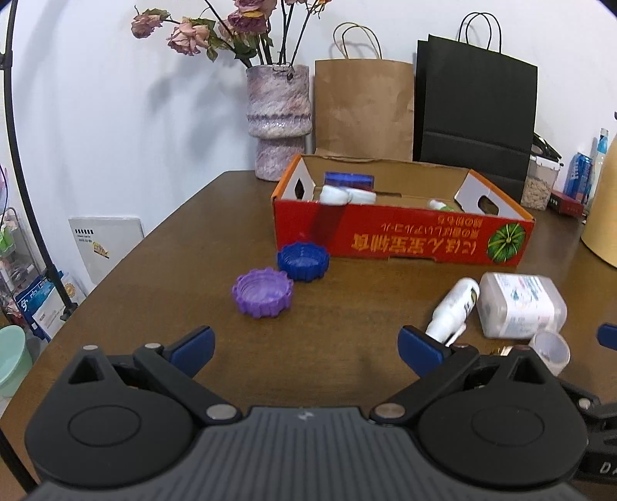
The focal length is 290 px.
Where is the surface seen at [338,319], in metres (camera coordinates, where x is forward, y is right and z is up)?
(0.250, 0.028, -0.055)

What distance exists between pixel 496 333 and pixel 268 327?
20.2 centimetres

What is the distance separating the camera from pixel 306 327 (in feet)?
0.793

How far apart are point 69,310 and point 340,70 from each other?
89.8 cm

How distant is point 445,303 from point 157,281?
0.296 meters

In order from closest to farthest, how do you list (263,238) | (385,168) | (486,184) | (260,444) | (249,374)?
(260,444), (249,374), (263,238), (486,184), (385,168)

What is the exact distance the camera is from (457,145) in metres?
0.471

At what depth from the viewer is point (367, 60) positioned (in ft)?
1.519

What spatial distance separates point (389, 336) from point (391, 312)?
3.0 cm

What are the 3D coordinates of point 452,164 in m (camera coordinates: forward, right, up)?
(0.491, 0.285, 0.181)

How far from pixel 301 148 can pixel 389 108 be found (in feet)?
0.651

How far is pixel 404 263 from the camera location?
0.321 m

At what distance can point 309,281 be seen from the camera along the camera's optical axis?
0.952ft

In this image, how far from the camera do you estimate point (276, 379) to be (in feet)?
0.647

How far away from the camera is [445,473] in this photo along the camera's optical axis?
0.038m

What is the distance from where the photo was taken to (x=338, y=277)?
0.301 m

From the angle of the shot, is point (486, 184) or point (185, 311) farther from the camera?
point (486, 184)

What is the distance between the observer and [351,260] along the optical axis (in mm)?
328

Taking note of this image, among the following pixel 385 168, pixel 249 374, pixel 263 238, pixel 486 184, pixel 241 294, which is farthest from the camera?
pixel 385 168

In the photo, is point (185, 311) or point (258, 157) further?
point (258, 157)

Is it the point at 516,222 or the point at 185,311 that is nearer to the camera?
the point at 185,311

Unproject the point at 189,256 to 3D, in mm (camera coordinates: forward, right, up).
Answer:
(337, -146, 1)

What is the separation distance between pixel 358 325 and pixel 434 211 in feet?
0.485
